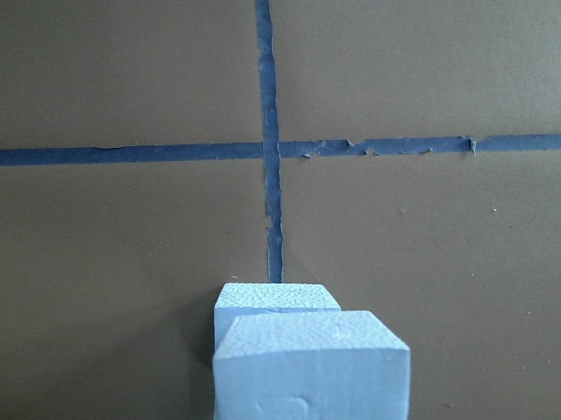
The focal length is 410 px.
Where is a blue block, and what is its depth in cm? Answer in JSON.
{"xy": [308, 365], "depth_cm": 13.3}
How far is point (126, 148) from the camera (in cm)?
24.1
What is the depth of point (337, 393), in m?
0.134
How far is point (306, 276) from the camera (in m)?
0.250
